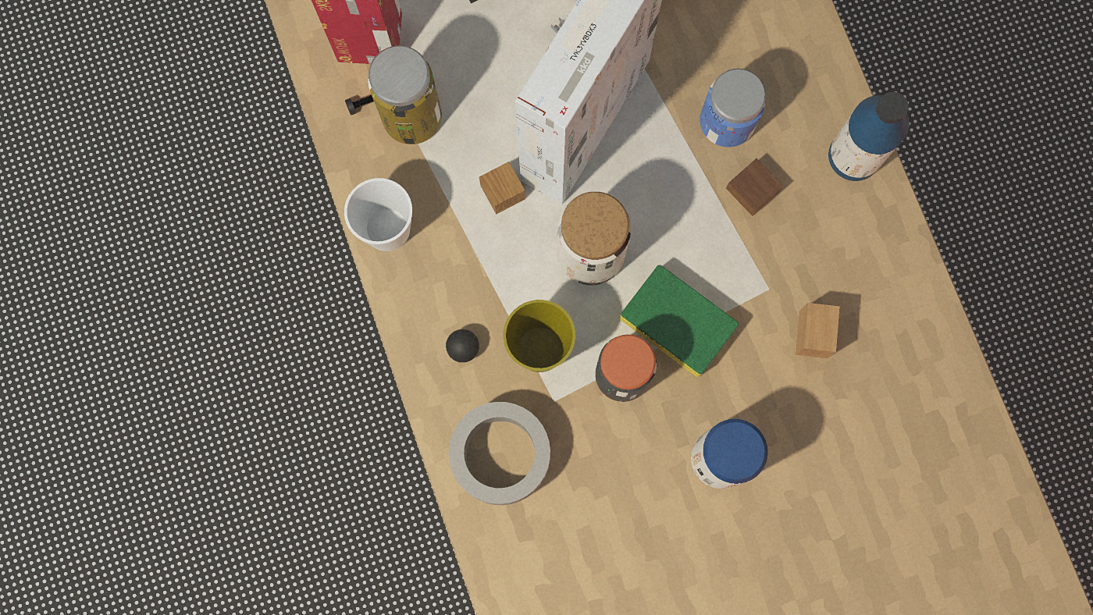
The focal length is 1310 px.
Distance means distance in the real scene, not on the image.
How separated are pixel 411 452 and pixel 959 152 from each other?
1173 mm

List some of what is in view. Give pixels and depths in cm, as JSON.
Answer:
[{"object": "can", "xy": [729, 454], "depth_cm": 133.2}, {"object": "bottle", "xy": [870, 136], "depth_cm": 138.1}]

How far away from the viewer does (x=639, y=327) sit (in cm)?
144.6

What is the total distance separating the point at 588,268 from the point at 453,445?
0.24 metres

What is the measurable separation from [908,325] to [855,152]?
208 mm

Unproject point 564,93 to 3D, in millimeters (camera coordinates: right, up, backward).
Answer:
(17, 202, -1239)

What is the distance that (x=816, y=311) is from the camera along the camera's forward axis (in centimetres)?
143.3

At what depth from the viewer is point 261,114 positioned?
2.51 meters

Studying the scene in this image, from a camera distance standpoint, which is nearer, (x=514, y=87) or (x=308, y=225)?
(x=514, y=87)

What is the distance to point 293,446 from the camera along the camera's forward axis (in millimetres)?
2394

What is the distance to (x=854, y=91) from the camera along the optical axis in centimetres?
152.9

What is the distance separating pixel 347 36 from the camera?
4.769ft

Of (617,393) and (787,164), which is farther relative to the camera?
(787,164)

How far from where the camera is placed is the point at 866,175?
1.49 meters

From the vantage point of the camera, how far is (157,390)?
2413 mm

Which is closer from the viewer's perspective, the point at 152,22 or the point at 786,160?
the point at 786,160

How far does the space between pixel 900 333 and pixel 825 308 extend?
0.11 meters

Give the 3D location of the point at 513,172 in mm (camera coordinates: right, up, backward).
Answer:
(-37, 152, -1472)
